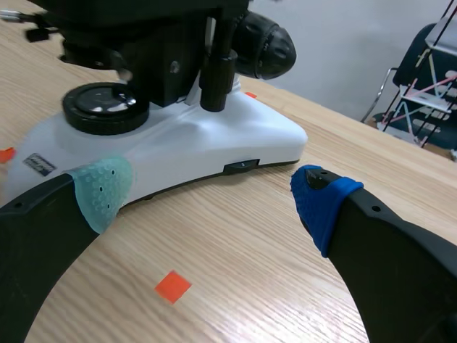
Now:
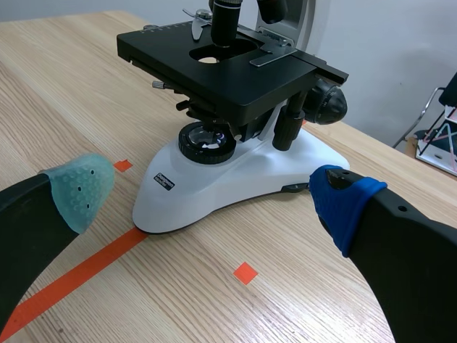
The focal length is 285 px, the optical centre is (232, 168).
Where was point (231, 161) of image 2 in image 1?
[145, 129]
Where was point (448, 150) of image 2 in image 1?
[406, 130]
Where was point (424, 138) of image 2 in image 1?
[382, 120]
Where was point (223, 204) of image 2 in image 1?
[141, 194]
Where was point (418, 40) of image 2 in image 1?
[369, 22]
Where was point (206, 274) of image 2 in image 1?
[112, 295]
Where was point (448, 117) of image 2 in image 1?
[404, 95]
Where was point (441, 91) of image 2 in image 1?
[394, 71]
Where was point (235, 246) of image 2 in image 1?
[160, 249]
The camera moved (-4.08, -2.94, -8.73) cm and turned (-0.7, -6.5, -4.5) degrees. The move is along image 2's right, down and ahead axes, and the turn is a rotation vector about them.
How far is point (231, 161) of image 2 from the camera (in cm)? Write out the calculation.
Match in image 1: (145, 129)
Lens distortion: small
Corrected for the turn = (145, 129) rotated by (0.7, 6.5, 4.5) degrees = (182, 121)
Disparity in x = 182 - 231 = -49 px
Pixels from centre = 182 - 232 = -50 px
Depth = (focal length × move right - pixels from centre × move ahead) / disparity = (285 × (-4.08) - (-50) × (-8.73)) / (-49) = (-1162.8 - 436.5) / (-49) = -1599.3 / (-49) = 32.6 cm
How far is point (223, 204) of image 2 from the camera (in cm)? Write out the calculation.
Match in image 1: (141, 194)
Lens distortion: small
Corrected for the turn = (141, 194) rotated by (0.7, 6.5, 4.5) degrees = (174, 184)
Disparity in x = 174 - 223 = -49 px
Pixels from centre = 174 - 232 = -58 px
Depth = (focal length × move right - pixels from centre × move ahead) / disparity = (285 × (-4.08) - (-58) × (-8.73)) / (-49) = (-1162.8 - 506.34) / (-49) = -1669.14 / (-49) = 34.1 cm
